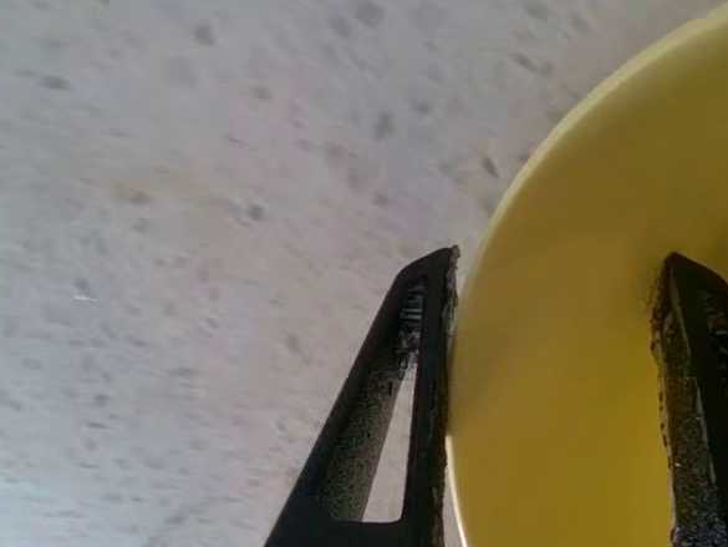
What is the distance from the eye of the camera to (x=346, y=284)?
0.475 ft

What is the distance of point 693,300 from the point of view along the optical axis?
11.0 centimetres

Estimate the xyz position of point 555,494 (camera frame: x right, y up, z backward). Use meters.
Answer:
(0.033, -0.037, -0.133)

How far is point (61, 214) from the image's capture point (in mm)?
146

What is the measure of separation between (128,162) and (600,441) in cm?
9.1

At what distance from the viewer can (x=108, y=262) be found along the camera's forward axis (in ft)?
0.491

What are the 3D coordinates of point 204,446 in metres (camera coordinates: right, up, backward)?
(-0.032, -0.036, -0.171)

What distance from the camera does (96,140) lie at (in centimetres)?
13.7

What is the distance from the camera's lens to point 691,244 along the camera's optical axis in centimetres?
12.2

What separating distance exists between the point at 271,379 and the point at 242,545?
5.1 centimetres

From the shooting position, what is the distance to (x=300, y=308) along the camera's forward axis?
14.9 cm

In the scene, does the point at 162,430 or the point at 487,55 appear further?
the point at 162,430

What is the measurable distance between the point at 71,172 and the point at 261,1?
45 millimetres

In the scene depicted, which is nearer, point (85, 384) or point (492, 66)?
point (492, 66)

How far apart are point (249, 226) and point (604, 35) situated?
0.214ft

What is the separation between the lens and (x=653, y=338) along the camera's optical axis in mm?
126

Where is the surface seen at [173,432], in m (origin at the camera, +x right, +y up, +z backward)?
(-0.038, -0.033, -0.170)

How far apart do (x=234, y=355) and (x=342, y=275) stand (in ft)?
0.095

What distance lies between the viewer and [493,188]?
0.130m

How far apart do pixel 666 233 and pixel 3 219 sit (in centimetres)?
11.1

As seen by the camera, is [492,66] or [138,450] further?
[138,450]
